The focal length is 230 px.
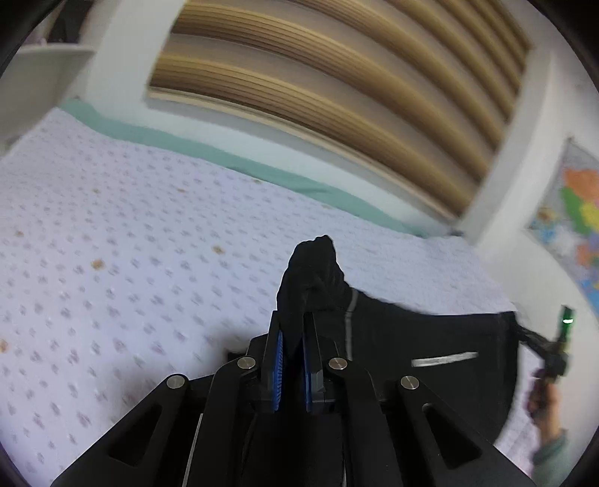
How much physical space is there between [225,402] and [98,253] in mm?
355

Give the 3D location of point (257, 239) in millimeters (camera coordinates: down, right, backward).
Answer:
(-33, -81, -491)

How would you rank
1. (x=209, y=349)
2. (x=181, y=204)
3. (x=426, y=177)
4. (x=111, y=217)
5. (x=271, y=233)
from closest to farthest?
(x=209, y=349)
(x=111, y=217)
(x=181, y=204)
(x=271, y=233)
(x=426, y=177)

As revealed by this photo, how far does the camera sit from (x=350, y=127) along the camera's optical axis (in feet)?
2.10

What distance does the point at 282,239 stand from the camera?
535mm

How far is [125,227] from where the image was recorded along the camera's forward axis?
0.33 metres

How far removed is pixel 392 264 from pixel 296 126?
1.707 ft

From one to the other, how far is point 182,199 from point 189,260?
0.19m

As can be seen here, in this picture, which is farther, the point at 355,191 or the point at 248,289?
the point at 355,191

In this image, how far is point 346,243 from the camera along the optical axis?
656mm

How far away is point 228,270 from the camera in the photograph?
1.275 ft

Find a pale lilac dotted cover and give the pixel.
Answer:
(131,243)

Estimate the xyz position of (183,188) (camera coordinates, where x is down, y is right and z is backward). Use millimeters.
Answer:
(-160, -270, -498)

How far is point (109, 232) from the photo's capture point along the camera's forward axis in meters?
0.30

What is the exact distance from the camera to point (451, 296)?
0.67 meters

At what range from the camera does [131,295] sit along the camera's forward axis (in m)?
0.26

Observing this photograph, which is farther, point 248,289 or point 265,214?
point 265,214

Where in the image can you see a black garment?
(430, 348)

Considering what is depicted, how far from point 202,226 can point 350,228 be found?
0.45m
